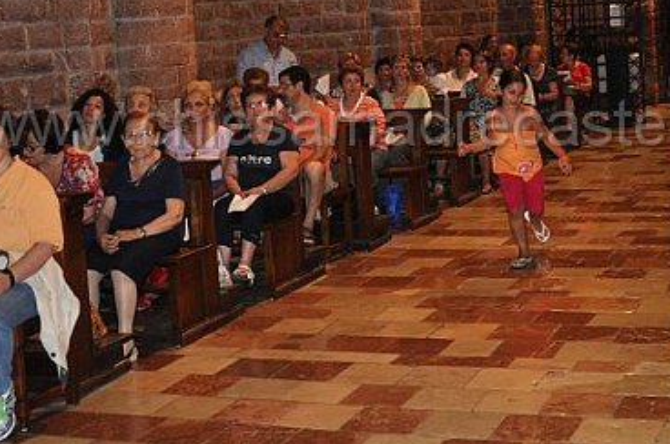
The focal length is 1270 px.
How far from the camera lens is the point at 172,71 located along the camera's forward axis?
1148 cm

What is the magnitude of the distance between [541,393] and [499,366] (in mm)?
532

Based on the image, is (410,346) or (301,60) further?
(301,60)

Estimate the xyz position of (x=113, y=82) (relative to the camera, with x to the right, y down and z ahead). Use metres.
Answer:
(-1.94, -1.23, 11.32)

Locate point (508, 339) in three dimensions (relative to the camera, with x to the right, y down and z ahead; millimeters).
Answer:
(959, 648, 7005)

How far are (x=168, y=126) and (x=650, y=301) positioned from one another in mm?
5474

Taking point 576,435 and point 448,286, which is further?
point 448,286

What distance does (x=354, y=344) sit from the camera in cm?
716

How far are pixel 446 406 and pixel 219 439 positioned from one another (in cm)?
104

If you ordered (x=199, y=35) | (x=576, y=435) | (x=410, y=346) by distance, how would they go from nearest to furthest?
1. (x=576, y=435)
2. (x=410, y=346)
3. (x=199, y=35)

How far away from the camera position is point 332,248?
970 cm

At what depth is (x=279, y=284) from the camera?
8.58m

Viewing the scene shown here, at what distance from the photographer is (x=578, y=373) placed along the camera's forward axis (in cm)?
625

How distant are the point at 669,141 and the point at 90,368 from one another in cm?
1167

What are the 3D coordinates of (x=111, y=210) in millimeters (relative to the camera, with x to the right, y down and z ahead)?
(-1323, -77, 7750)

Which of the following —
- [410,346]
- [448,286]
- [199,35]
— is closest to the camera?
[410,346]

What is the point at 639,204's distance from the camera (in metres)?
11.3

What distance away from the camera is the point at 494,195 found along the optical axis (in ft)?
40.7

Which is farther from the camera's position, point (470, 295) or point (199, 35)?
point (199, 35)

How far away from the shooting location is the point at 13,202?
20.3 ft

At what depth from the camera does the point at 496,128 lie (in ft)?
28.7

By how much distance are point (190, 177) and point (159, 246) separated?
1.67ft

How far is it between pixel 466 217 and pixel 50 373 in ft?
17.1
